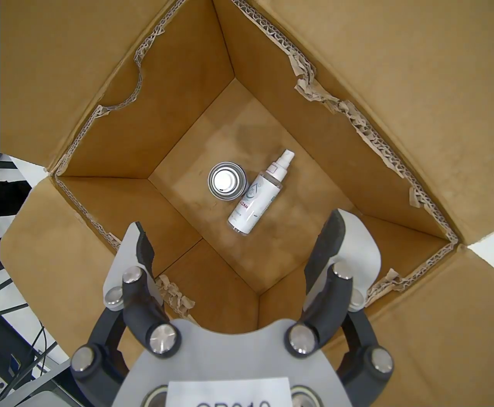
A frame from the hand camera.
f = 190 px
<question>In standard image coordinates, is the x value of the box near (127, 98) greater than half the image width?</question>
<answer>No.</answer>
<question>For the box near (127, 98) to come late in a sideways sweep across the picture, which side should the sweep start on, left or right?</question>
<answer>Right.</answer>
